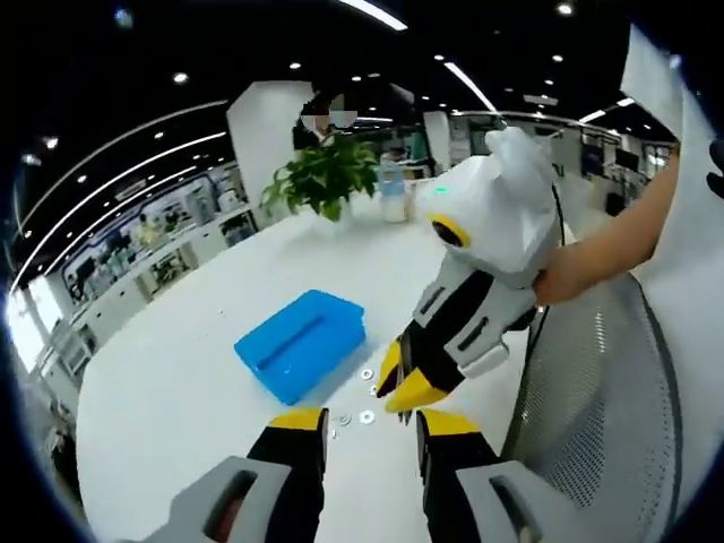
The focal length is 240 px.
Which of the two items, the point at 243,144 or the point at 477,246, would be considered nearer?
the point at 477,246

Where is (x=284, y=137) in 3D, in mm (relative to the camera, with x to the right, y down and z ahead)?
(-996, -1710, 2111)

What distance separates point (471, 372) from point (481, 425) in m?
0.131

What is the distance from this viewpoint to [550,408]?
0.600ft

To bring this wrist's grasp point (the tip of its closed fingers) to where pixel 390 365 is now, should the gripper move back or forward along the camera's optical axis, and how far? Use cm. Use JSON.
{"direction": "forward", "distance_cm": 6.0}

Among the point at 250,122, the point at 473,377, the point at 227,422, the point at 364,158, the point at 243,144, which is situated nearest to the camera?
the point at 473,377

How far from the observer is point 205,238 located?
2.009 meters

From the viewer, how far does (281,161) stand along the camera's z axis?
2.297 m

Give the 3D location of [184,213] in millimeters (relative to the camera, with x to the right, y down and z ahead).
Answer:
(-3691, -1525, 3382)

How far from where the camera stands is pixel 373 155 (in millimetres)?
694

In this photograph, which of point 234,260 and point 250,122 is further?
point 250,122

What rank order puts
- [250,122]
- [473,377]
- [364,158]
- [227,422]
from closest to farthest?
[473,377] < [227,422] < [364,158] < [250,122]

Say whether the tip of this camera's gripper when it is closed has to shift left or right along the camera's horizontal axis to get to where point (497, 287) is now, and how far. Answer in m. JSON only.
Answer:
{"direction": "right", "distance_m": 0.072}

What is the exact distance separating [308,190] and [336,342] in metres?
0.502

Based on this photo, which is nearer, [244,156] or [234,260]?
[234,260]

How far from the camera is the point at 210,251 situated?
208.9 cm

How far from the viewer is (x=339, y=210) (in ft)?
2.150

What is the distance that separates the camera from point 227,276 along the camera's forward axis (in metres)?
0.663

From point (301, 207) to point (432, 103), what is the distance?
481.8cm

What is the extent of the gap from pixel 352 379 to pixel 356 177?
55.7cm

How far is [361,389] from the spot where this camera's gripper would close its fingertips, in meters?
0.174

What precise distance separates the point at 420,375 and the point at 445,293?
61mm

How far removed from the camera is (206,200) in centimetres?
228.9

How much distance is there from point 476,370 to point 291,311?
29.7 cm

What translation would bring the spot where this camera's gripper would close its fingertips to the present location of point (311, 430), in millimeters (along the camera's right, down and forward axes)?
(-29, -3, -33)

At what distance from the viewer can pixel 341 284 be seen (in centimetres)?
49.6

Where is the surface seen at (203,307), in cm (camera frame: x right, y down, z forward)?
(-46.4, 4.3, 52.6)
